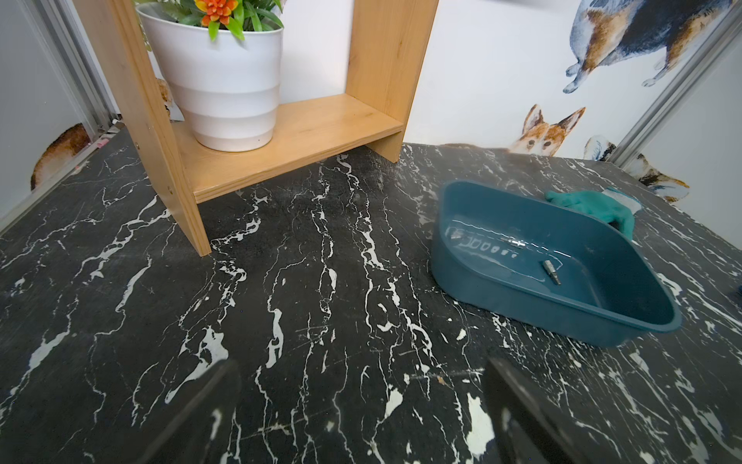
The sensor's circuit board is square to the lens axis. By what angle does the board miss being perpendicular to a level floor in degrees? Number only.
43
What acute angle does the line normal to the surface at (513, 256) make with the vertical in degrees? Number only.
3
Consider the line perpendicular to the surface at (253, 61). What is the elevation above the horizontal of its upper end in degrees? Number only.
9
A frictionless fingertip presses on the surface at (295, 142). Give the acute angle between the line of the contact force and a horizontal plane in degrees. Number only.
88
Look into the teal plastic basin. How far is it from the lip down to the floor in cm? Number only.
6.1
